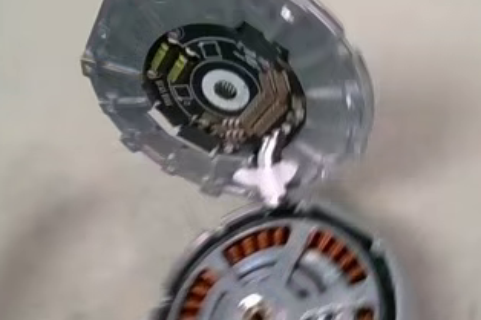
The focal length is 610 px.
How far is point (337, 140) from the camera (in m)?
0.188
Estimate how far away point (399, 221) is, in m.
0.202
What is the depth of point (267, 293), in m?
0.192
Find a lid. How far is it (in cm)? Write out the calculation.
Pixel: (222, 74)
Endpoints: (100, 13), (363, 145)
Span in the image = sqrt((363 - 100)**2 + (145 - 13)**2) = 294 px
Real span ~ 8.9 cm
Distance = focal length * real span / span in the image = 610 * 8.9 / 294 = 18.5 cm
